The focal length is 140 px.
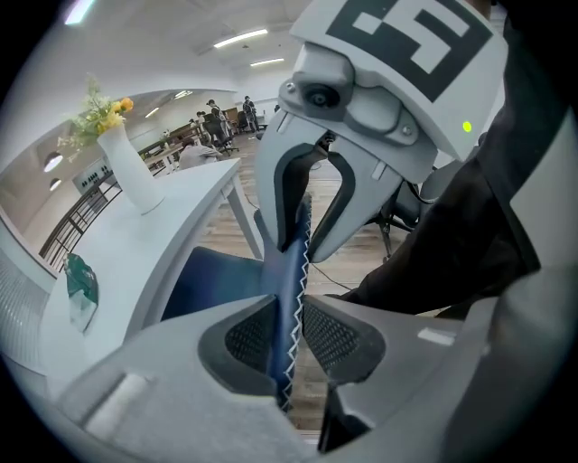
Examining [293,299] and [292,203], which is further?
[292,203]

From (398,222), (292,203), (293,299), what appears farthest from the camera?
(398,222)

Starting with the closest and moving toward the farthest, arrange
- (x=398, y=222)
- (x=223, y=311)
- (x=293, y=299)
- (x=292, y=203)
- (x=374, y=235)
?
(x=223, y=311) → (x=293, y=299) → (x=292, y=203) → (x=398, y=222) → (x=374, y=235)

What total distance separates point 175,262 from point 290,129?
0.28 m

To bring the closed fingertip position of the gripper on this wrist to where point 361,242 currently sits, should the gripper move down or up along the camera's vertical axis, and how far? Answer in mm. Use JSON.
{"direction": "down", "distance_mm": 58}

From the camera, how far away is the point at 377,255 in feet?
3.13

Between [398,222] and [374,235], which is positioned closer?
[398,222]

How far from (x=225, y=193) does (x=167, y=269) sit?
10.94 inches

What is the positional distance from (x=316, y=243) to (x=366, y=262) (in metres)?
1.02

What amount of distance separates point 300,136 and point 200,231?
0.969 feet

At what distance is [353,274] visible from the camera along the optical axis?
35.34 inches

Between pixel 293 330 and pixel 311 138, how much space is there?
0.436ft

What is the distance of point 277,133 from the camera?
9.9 centimetres

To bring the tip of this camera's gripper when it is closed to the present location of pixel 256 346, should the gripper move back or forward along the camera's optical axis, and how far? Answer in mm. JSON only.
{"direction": "back", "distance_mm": 59}

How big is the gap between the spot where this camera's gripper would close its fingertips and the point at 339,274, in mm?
924

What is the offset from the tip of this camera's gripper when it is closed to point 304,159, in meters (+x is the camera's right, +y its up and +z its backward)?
(0.007, 0.114, 0.000)

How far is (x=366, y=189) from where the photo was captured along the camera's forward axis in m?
0.10

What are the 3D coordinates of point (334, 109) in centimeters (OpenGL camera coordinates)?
(3.2, 8.1, -7.1)

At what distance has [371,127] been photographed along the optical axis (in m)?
0.07

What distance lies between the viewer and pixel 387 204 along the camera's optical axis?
25.37 inches

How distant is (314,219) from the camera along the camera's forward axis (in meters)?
1.29

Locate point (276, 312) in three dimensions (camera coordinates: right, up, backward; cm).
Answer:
(-0.7, -5.3, -7.9)

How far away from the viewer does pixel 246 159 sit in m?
2.74

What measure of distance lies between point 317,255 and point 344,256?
0.98 metres

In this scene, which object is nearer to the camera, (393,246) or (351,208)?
(351,208)

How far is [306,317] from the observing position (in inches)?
2.90

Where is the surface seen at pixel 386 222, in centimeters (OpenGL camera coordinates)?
(71.3, 4.7, -84.9)
